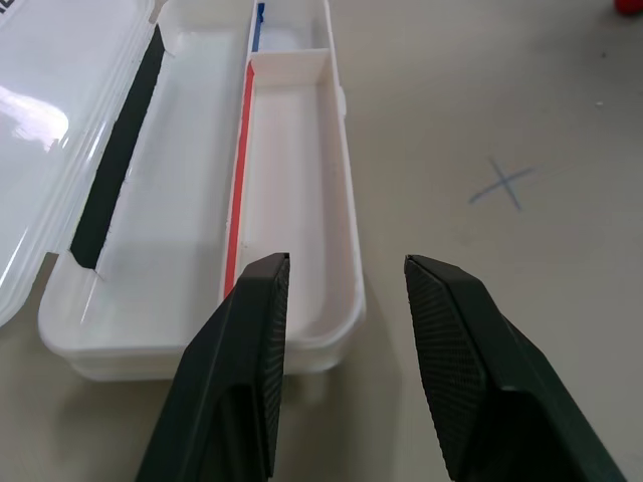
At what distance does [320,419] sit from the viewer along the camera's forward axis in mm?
98

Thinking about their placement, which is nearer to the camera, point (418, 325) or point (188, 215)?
point (418, 325)

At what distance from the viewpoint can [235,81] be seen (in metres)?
0.186

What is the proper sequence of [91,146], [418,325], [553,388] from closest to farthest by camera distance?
[553,388] → [418,325] → [91,146]

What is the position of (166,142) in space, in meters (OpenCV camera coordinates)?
(-0.064, -0.042, 0.165)

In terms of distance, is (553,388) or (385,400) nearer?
(553,388)

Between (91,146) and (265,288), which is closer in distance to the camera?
(265,288)

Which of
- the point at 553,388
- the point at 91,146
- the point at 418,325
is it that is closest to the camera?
the point at 553,388

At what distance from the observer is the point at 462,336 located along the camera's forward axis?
0.065 m

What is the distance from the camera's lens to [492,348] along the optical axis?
62 millimetres

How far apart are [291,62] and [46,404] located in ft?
0.500

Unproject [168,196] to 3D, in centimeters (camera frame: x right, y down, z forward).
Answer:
(-5.7, -1.7, 14.8)

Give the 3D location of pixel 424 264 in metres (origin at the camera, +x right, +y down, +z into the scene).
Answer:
(0.024, 0.005, 0.092)

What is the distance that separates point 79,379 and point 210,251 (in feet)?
0.173

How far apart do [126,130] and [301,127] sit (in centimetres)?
7.1

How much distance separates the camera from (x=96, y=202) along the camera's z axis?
0.441 ft

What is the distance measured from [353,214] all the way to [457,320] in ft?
0.192

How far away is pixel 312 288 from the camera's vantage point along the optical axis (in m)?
0.126

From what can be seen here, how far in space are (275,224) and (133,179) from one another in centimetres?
6.1

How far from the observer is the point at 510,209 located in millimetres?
142

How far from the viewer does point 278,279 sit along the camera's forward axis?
0.271 ft

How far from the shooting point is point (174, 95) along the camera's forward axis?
18.2 centimetres
